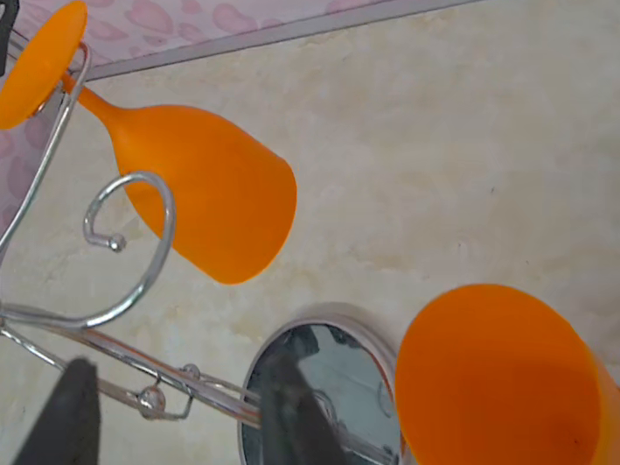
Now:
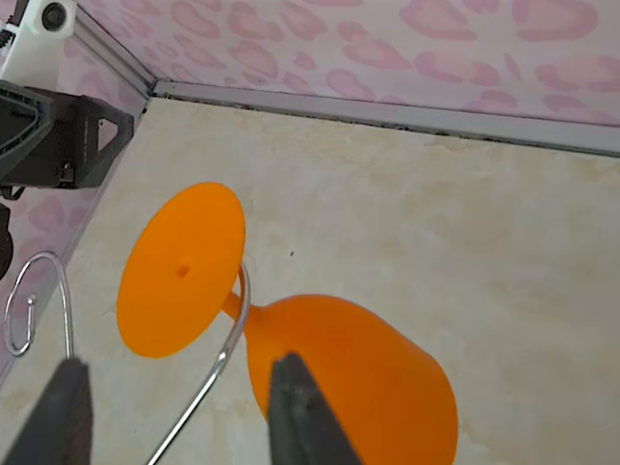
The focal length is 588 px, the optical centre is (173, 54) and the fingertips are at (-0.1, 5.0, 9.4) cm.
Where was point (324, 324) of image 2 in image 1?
[176, 125]
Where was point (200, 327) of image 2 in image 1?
[48, 90]
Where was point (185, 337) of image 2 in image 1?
[37, 99]
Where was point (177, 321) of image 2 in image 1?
[37, 96]
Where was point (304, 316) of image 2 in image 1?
[159, 119]
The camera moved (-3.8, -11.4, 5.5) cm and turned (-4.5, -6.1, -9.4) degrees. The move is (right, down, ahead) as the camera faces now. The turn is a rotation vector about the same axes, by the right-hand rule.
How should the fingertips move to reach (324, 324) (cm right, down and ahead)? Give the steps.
Same point in image 1: (176, 125)
Lens distortion: small
Corrected for the turn = (176, 125) rotated by (4.5, 6.1, 9.4) degrees = (231, 84)
Parallax in y = 84 − 324 = -240 px
Pixels from centre = 84 − 54 = 30 px
Depth = (focal length × move down − pixels from centre × move ahead) ÷ parallax = (588 × (-11.4) − 30 × 5.5) ÷ (-240) = (-6703.2 − 165) ÷ (-240) = -6868.2 ÷ (-240) = 28.6 cm
Right of the camera ≈ 7.4 cm
Down from the camera ≈ 12.3 cm
From the fingertips = (right, down, depth) − fingertips = (7.4, 12.3, 28.6) − (-0.1, 5.0, 9.4) = (7.5, 7.3, 19.2) cm
Between the fingers? no
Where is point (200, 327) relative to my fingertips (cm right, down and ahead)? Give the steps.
Same point in image 1: (48, 90)
Lens distortion: small
Corrected for the turn = (48, 90) rotated by (4.5, 6.1, 9.4) degrees = (112, 28)
Parallax in y = 28 − 327 = -299 px
Pixels from centre = 28 − 54 = -26 px
Depth = (focal length × move down − pixels from centre × move ahead) ÷ parallax = (588 × (-11.4) − (-26) × 5.5) ÷ (-299) = (-6703.2 − (-143)) ÷ (-299) = -6560.2 ÷ (-299) = 21.9 cm
Right of the camera ≈ 1.0 cm
Down from the camera ≈ 9.5 cm
From the fingertips = (right, down, depth) − fingertips = (1.0, 9.5, 21.9) − (-0.1, 5.0, 9.4) = (1.1, 4.5, 12.5) cm
Between the fingers? no
